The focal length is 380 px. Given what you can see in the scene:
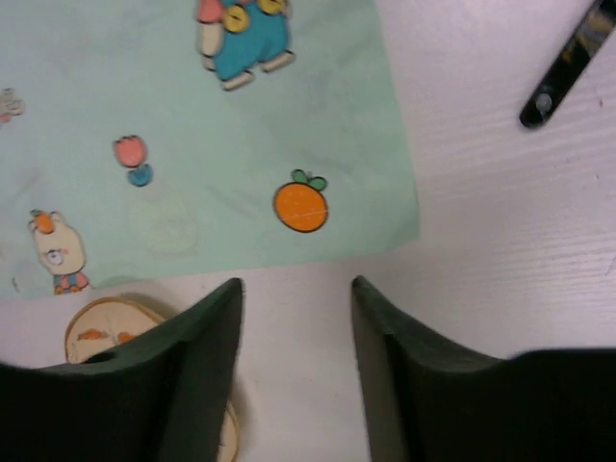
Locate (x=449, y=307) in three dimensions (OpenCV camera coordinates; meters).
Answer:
(0.082, 0.043, 0.223)

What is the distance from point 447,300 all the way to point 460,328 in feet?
0.064

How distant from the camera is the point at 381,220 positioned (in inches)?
8.73

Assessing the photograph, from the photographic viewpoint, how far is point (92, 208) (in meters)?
0.320

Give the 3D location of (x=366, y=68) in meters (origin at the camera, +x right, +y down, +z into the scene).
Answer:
(0.029, -0.086, 0.197)

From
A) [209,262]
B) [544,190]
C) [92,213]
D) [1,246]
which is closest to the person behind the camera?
[544,190]

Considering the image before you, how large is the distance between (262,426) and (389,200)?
0.233m

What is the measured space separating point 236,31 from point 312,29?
0.048 metres

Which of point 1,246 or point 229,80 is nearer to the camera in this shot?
point 229,80

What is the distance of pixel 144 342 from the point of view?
0.277ft

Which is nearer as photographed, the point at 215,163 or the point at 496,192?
the point at 496,192

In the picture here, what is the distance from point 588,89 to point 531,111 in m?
0.023

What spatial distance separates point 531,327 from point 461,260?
0.053 metres

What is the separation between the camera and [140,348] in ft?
0.261

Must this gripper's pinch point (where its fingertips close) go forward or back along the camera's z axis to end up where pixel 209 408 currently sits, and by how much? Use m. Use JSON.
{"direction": "back", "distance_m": 0.051}

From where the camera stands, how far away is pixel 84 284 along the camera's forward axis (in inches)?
14.30

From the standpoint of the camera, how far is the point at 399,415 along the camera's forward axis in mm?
67

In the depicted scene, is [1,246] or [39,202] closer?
[39,202]

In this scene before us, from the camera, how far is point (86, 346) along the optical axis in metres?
0.373

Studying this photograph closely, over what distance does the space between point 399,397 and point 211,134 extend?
0.718ft

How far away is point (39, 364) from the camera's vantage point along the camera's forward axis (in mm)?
459

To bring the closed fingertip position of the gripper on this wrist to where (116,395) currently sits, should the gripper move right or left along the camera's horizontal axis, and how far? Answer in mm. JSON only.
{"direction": "left", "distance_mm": 22}

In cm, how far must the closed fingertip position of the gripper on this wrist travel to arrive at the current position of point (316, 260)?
10.0

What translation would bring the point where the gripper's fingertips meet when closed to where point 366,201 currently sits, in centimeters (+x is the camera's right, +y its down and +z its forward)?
(3.8, -3.8, 7.2)

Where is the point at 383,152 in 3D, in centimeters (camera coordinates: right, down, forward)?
(4.0, -4.4, 20.8)

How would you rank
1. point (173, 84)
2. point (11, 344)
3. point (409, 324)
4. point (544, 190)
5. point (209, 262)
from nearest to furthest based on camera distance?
point (409, 324) < point (544, 190) < point (173, 84) < point (209, 262) < point (11, 344)

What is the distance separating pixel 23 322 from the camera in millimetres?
440
